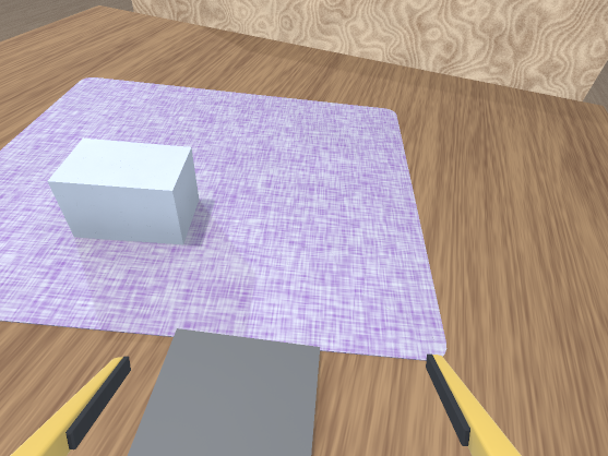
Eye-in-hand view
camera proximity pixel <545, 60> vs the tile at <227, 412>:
tile at <227, 412>
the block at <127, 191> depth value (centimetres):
24.9
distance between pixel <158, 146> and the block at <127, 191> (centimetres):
4.8
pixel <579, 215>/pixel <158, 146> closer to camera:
pixel <158, 146>
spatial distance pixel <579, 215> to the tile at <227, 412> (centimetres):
33.7
